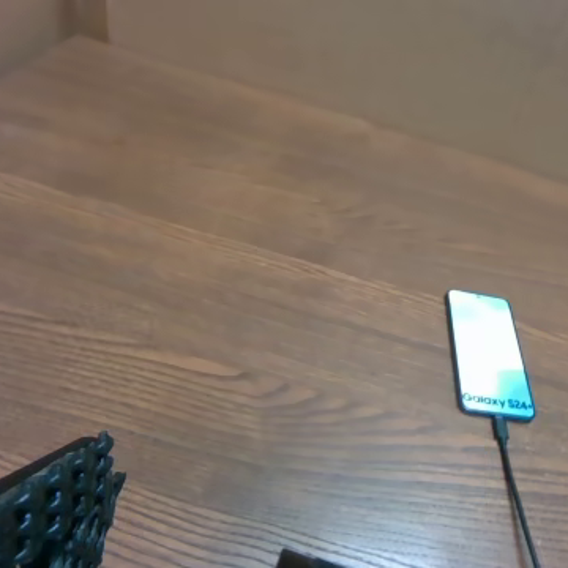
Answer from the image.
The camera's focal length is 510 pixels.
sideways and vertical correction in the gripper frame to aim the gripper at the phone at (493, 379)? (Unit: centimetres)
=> 13.1 centimetres right, then 23.4 centimetres down
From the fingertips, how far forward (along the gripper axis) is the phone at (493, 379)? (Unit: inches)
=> 13.5 inches
